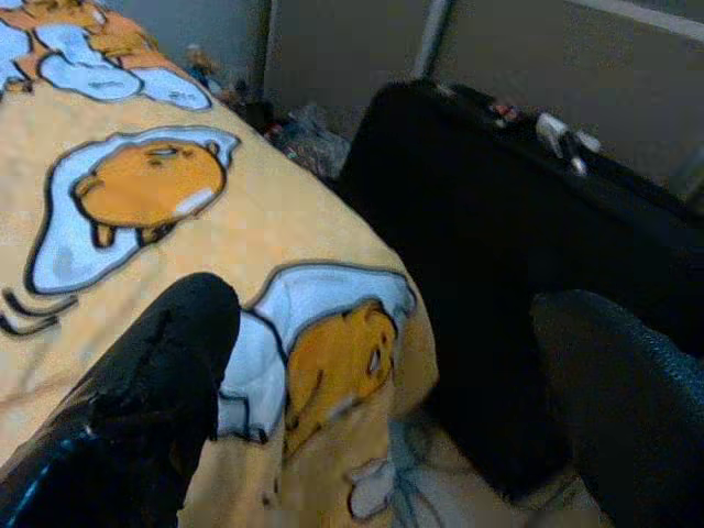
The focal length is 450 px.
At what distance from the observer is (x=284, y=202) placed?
0.419 metres

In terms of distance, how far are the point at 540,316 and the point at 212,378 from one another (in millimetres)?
71

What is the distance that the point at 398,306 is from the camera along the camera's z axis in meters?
0.433

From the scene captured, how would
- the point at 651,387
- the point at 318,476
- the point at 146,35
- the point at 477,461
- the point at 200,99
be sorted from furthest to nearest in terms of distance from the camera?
the point at 477,461, the point at 146,35, the point at 200,99, the point at 318,476, the point at 651,387

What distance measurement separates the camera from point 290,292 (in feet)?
1.183

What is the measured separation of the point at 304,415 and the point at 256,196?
0.653 feet

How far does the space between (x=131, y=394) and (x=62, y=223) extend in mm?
335

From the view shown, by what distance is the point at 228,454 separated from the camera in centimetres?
32.5

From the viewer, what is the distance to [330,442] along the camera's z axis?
16.94 inches

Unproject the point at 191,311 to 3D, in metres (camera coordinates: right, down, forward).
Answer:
(-0.030, 0.009, 0.083)

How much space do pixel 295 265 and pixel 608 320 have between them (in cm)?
30.9

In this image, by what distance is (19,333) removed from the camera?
276mm

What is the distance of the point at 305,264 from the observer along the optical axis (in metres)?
0.379

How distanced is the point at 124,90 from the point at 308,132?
0.651m

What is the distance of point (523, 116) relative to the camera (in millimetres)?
803

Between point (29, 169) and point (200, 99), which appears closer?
point (29, 169)

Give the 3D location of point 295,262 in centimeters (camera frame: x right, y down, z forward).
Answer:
(-4.7, 0.2, 37.6)

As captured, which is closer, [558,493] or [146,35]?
[146,35]

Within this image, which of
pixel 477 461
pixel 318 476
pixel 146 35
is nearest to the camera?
pixel 318 476

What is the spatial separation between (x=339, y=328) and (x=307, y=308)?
0.118 ft

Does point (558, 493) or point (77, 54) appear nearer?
point (77, 54)

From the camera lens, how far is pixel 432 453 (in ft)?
2.986

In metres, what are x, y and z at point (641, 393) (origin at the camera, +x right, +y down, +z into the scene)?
(0.044, 0.020, 0.067)
